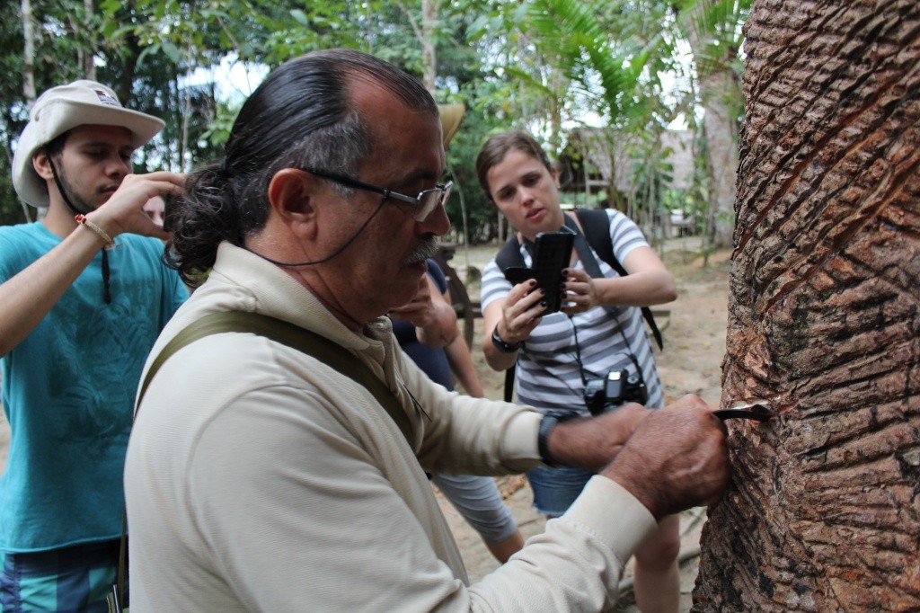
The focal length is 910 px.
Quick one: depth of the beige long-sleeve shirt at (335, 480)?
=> 79 centimetres or so.
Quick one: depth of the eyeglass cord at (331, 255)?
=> 92 centimetres or so.
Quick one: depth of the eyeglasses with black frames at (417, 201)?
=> 93 centimetres or so.
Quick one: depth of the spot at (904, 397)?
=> 75 centimetres or so.
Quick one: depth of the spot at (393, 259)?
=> 94 centimetres or so.
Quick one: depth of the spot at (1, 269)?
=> 118 centimetres or so.
